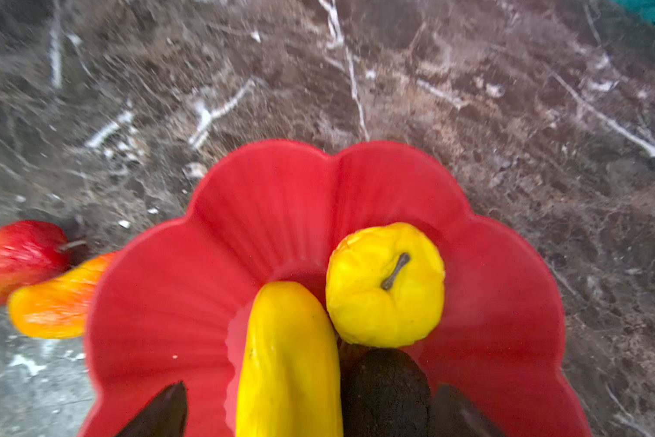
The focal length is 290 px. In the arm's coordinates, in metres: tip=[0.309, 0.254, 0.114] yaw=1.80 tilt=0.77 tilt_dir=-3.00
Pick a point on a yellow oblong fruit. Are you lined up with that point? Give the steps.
Yellow oblong fruit: at (286, 383)
Going straight down, the gripper lands at: (297, 381)
Gap right in the picture: about -0.005 m
Gap up in the picture: about -0.001 m
Picture right, in the arm's axes = (cos(yaw), sin(yaw)) = (cos(1.80), sin(1.80)) = (-0.227, 0.974)
Picture up, in the arm's axes = (-sin(yaw), cos(yaw)) = (-0.974, -0.227)
Move = gap right * picture right + gap up * picture up = -0.005 * (-0.227, 0.974) + (-0.001) * (-0.974, -0.227) = (0.002, -0.005) m
Goal = tip + move = (0.309, 0.254) + (0.002, -0.005) = (0.311, 0.249) m
Length of the move = sqrt(0.002^2 + (-0.005)^2) = 0.005 m
Lined up (within 0.02 m)? 0.005 < 0.02, so yes
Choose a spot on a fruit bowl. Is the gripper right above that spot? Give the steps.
Fruit bowl: at (164, 306)
Going straight down, the gripper lands at: (297, 381)
Gap right in the picture: about -0.072 m
Gap up in the picture: about 0.031 m
Picture right, in the arm's axes = (cos(yaw), sin(yaw)) = (cos(1.80), sin(1.80)) = (-0.227, 0.974)
Picture up, in the arm's axes = (-sin(yaw), cos(yaw)) = (-0.974, -0.227)
Move = gap right * picture right + gap up * picture up = -0.072 * (-0.227, 0.974) + 0.031 * (-0.974, -0.227) = (-0.014, -0.077) m
Goal = tip + move = (0.309, 0.254) + (-0.014, -0.077) = (0.295, 0.177) m
Length of the move = sqrt((-0.014)^2 + (-0.077)^2) = 0.078 m
Lined up (within 0.02 m)? 0.078 >= 0.02, so no
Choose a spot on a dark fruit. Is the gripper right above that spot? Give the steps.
Dark fruit: at (388, 414)
Going straight down, the gripper lands at: (297, 381)
Gap right in the picture: about 0.044 m
Gap up in the picture: about -0.017 m
Picture right, in the arm's axes = (cos(yaw), sin(yaw)) = (cos(1.80), sin(1.80)) = (-0.227, 0.974)
Picture up, in the arm's axes = (-sin(yaw), cos(yaw)) = (-0.974, -0.227)
Move = gap right * picture right + gap up * picture up = 0.044 * (-0.227, 0.974) + (-0.017) * (-0.974, -0.227) = (0.007, 0.047) m
Goal = tip + move = (0.309, 0.254) + (0.007, 0.047) = (0.316, 0.301) m
Length of the move = sqrt(0.007^2 + 0.047^2) = 0.048 m
Lined up (within 0.02 m)? 0.048 >= 0.02, so no
